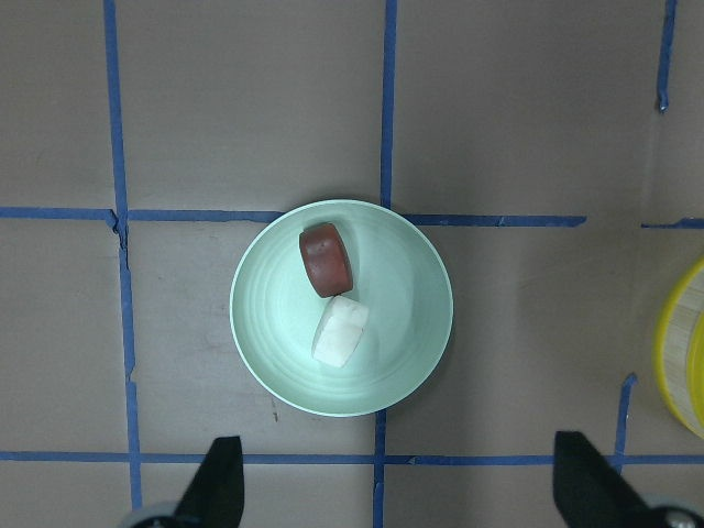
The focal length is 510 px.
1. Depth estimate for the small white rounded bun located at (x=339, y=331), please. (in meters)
0.433 metres
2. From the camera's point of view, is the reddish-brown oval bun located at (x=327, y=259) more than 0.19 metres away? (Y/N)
Y
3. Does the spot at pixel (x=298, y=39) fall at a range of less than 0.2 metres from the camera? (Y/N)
N
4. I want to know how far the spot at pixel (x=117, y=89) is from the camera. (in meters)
0.446 metres
